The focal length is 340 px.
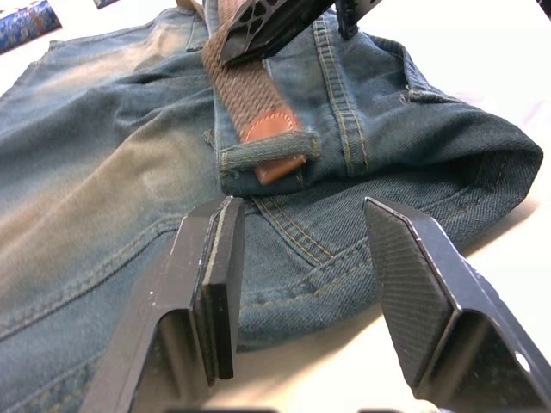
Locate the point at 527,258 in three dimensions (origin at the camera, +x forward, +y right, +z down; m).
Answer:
(0.131, 0.101, 0.021)

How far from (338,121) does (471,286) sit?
141 mm

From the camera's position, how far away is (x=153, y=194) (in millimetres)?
208

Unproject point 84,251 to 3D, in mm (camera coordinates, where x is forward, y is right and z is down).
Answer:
(179, -100, 25)

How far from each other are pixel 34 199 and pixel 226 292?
0.209m

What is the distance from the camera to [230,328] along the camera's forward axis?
0.068 meters

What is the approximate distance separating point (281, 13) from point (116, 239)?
16.2cm

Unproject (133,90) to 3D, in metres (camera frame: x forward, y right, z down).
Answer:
(0.285, -0.118, -0.097)

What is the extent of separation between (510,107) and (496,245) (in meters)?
0.105

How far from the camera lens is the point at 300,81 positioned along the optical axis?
237 mm

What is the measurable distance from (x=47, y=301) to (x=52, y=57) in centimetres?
41.8

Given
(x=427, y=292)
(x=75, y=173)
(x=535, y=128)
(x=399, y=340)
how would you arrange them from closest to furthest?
(x=427, y=292)
(x=399, y=340)
(x=535, y=128)
(x=75, y=173)

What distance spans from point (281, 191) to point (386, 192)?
55 millimetres

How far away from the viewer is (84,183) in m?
0.210

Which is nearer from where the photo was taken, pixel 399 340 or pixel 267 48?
pixel 399 340

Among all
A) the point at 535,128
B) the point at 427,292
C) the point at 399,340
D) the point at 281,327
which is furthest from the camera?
the point at 535,128

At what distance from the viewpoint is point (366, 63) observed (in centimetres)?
23.7

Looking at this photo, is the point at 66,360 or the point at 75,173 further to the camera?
the point at 75,173

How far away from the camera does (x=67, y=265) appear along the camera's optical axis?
174 mm

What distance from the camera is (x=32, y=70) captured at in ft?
1.382

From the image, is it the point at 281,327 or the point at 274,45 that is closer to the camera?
the point at 281,327

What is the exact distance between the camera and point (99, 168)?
0.220 m

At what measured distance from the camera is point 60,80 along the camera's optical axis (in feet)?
1.250
